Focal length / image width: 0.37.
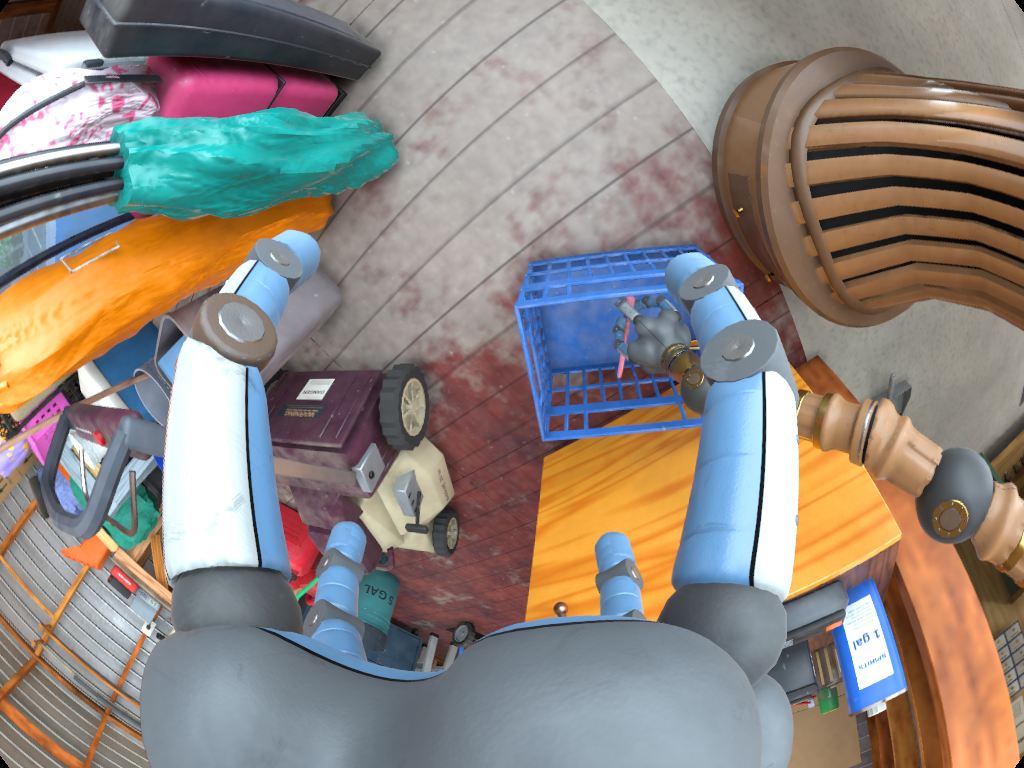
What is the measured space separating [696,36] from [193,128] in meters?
0.972

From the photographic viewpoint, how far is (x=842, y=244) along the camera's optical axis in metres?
0.465

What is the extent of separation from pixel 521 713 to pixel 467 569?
79.72 inches

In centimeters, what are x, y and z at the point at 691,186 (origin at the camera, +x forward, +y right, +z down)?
(74.3, 42.0, -46.3)

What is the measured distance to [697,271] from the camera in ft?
0.385

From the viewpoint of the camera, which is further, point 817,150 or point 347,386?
point 347,386

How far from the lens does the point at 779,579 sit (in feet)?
0.145

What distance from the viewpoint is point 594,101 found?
26.41 inches

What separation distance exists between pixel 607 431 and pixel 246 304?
785mm

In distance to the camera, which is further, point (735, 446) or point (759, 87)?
point (759, 87)

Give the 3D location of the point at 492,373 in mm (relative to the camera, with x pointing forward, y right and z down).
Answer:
(1110, -57, -31)

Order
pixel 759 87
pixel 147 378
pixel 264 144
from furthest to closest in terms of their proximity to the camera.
pixel 147 378, pixel 759 87, pixel 264 144

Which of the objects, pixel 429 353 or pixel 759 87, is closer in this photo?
pixel 759 87

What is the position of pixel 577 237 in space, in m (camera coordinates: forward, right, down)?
(0.860, 0.157, -0.351)

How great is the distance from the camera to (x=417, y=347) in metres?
1.094

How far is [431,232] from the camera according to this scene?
897 mm

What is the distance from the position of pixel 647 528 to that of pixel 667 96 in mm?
961

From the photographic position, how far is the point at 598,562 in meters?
0.195

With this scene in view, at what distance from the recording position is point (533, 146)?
0.751 m

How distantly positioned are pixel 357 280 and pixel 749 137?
40.17 inches

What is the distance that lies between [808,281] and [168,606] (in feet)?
9.928

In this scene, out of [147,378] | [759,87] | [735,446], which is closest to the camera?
[735,446]

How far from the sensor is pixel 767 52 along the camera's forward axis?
50.3cm
